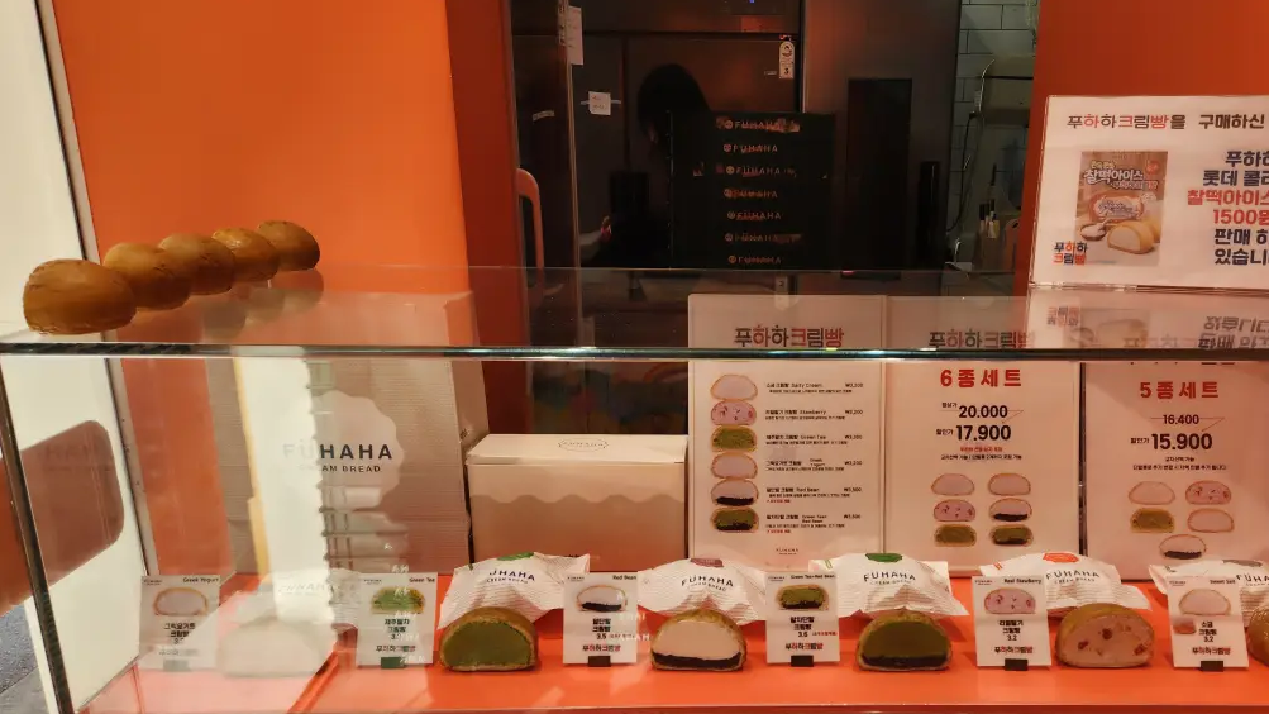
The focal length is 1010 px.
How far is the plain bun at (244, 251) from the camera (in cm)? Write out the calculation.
Endpoints: (211, 235), (278, 271)
Actual size ≈ 8.1 cm
Size in the image = √((278 - 211)² + (271 - 235)²) = 76 px
Distance from the camera = focal length · actual size / size in the image = 1010 · 8.1 / 76 = 107.6 cm
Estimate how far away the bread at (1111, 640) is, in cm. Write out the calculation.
Endpoints: (1055, 637), (1155, 637)
Actual size ≈ 9.1 cm
Size in the image = 1155 - 1055 = 100 px
Distance from the camera = focal length · actual size / size in the image = 1010 · 9.1 / 100 = 91.9 cm
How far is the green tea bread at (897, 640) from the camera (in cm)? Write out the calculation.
Endpoints: (857, 641), (951, 641)
Actual size ≈ 8.5 cm
Size in the image = 951 - 857 = 94 px
Distance from the camera = focal length · actual size / size in the image = 1010 · 8.5 / 94 = 91.3 cm
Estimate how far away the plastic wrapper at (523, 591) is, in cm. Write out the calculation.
Endpoints: (450, 582), (588, 570)
Actual size ≈ 13.6 cm
Size in the image = √((588 - 450)² + (582 - 570)²) = 139 px
Distance from the camera = focal length · actual size / size in the image = 1010 · 13.6 / 139 = 98.8 cm
